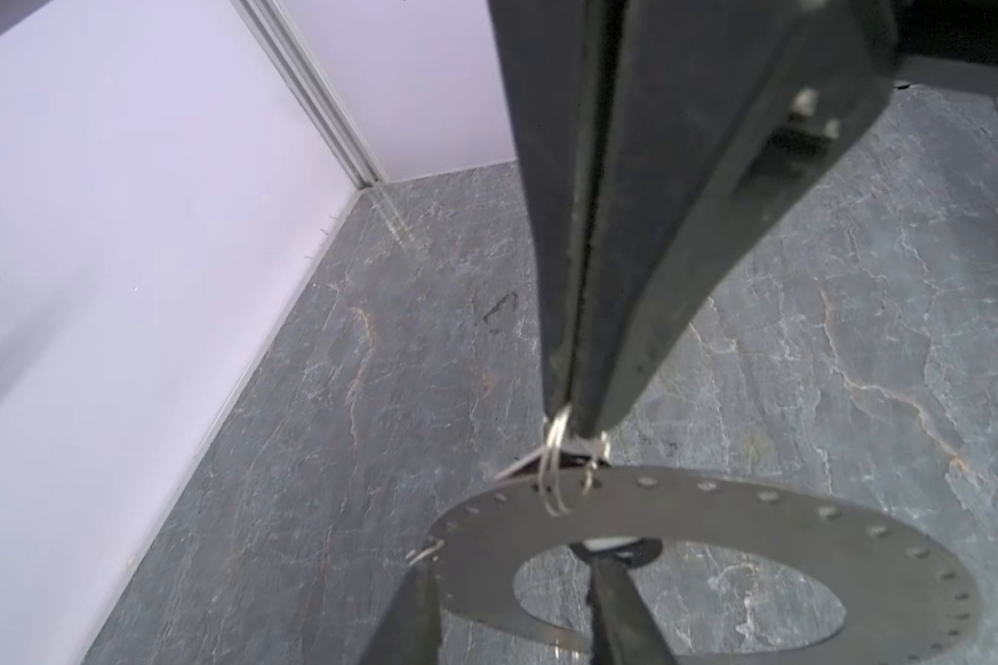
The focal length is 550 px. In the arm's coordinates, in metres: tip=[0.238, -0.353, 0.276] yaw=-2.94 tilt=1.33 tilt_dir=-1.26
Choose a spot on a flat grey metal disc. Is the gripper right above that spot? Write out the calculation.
Flat grey metal disc: pixel (897, 548)
Where the gripper would land: below the image
Gap right in the image ≈ 0.067 m
Gap up in the image ≈ 0.008 m
Image right, in the arm's axes = (cos(yaw), sin(yaw)) = (cos(-2.94), sin(-2.94)) = (-0.980, -0.200)
Image up, in the arm's axes = (-sin(yaw), cos(yaw)) = (0.200, -0.980)
Move = gap right × image right + gap up × image up = 0.067 × (-0.980, -0.200) + 0.008 × (0.200, -0.980) = (-0.064, -0.021) m
Target = tip + move = (0.238, -0.353) + (-0.064, -0.021) = (0.174, -0.374) m
Length of the move = √((-0.064)² + (-0.021)²) = 0.067 m
Lined up (within 0.02 m)? 0.067 ≥ 0.02, so no
